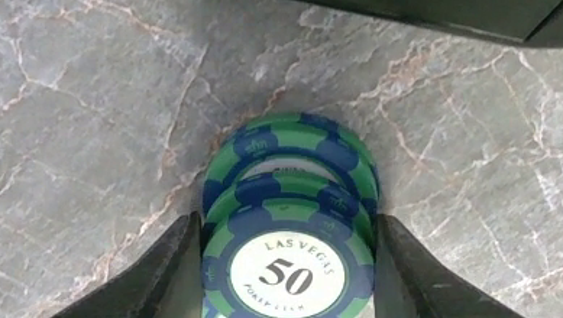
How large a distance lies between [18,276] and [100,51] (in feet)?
0.240

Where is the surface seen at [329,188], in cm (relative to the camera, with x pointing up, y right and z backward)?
(-0.6, 1.0, -13.2)

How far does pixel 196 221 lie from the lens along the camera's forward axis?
142mm

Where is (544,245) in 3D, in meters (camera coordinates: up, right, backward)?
(-0.021, 0.065, -0.152)

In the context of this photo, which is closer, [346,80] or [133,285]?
[133,285]

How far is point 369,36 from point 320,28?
0.033ft

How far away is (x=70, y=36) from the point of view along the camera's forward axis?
13.1 cm

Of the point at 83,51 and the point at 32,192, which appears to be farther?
the point at 32,192

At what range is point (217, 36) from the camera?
0.129 meters

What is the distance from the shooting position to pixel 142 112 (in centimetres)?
14.0

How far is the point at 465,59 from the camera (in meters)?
0.128

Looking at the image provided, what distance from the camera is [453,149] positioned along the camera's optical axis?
0.457 ft

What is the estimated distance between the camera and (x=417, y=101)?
13.4 centimetres

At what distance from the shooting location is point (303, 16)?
0.411 ft

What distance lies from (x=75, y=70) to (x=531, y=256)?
117 millimetres

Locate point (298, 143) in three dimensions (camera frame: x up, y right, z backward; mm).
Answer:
(3, 4, -133)

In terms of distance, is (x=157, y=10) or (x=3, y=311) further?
(x=3, y=311)

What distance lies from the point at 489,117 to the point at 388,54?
2.7cm

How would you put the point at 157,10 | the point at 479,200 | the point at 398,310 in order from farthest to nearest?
the point at 479,200, the point at 157,10, the point at 398,310

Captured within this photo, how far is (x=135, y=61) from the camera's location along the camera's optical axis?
0.133 meters

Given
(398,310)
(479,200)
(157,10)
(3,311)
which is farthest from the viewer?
(3,311)

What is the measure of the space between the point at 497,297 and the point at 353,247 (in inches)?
2.13
